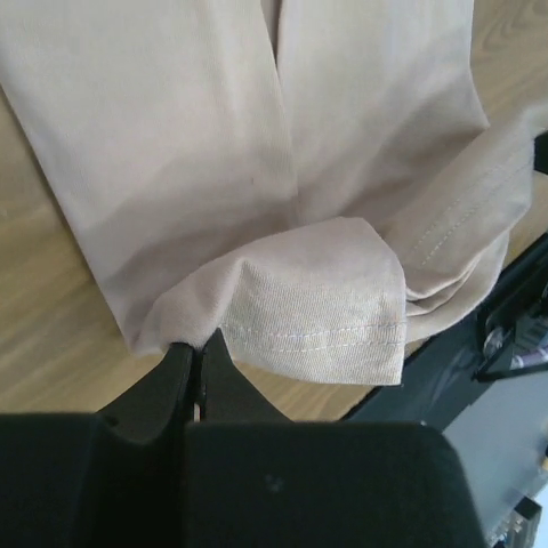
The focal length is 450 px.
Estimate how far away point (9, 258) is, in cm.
15.3
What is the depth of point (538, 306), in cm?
40.0
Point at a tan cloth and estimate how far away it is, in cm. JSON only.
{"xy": [314, 200], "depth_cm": 21.8}
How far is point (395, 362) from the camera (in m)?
0.153
